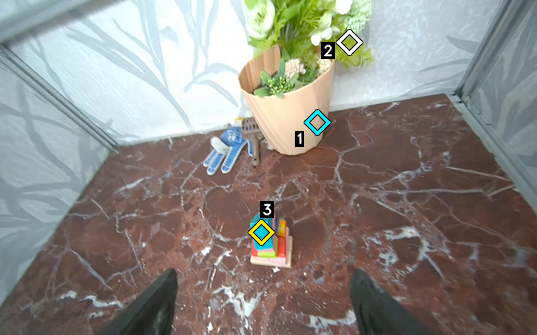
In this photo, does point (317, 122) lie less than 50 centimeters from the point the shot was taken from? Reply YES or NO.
YES
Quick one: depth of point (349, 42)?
31.9 centimeters
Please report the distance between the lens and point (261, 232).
29.4 centimeters
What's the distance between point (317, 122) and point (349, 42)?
14.0 centimeters
